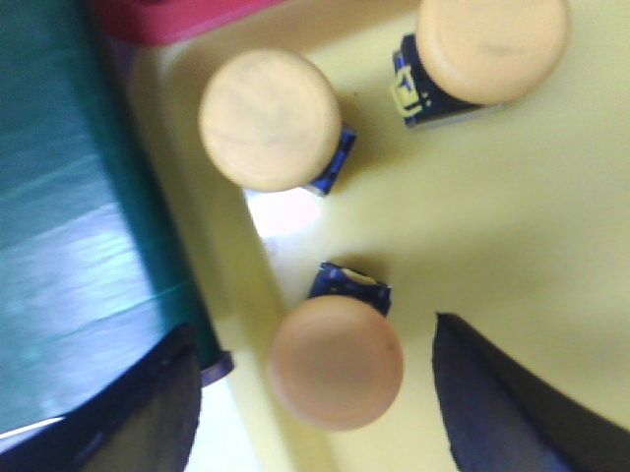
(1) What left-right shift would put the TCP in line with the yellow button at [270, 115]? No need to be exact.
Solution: Left by 13mm
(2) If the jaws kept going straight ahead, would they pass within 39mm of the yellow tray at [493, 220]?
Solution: No
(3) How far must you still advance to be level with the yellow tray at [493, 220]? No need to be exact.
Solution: 92mm
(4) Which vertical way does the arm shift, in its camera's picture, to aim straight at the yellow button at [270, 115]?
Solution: Up
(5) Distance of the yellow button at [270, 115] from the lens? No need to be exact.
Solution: 135mm
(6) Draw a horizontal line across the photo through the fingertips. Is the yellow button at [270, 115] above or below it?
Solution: Above
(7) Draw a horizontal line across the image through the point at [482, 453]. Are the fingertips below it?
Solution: No
